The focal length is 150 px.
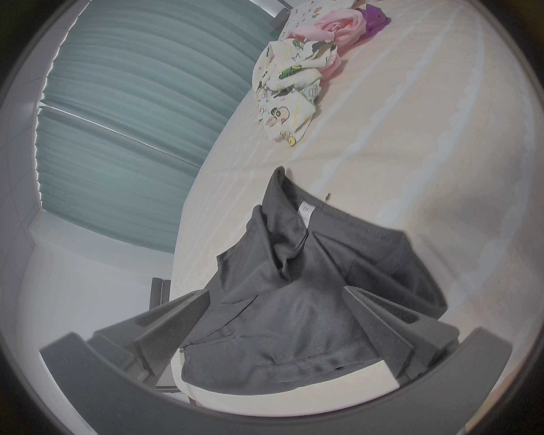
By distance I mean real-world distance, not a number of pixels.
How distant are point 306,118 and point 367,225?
0.183 meters

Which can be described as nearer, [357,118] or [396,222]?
[396,222]

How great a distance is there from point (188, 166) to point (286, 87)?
1.613 meters

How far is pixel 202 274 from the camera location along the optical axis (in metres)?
0.344

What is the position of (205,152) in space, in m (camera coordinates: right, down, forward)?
(-0.710, -0.700, 1.416)

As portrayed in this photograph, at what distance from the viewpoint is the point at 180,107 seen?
103.2 centimetres

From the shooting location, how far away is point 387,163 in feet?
0.341

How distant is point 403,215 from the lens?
0.087m

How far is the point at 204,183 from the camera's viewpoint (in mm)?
697

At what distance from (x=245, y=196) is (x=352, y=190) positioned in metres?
0.205

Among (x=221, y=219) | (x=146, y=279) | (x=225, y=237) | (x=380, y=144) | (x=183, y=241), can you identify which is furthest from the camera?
(x=146, y=279)

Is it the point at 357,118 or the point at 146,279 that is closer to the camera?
the point at 357,118

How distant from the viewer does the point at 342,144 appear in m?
0.148

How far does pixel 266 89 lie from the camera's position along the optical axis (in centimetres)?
27.8

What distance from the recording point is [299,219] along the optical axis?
0.504 ft

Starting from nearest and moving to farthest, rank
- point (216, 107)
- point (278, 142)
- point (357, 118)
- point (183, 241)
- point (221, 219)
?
point (357, 118) < point (278, 142) < point (221, 219) < point (183, 241) < point (216, 107)

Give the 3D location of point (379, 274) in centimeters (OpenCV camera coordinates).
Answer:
(7.2, 3.9, 8.2)

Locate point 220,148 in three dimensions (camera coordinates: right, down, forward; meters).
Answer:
(-0.272, -0.367, 0.714)

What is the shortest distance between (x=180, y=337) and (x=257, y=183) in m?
0.245

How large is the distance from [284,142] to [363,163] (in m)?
0.159

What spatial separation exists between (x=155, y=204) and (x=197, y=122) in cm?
117.2

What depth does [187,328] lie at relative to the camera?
61 mm

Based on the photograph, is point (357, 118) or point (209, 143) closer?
point (357, 118)
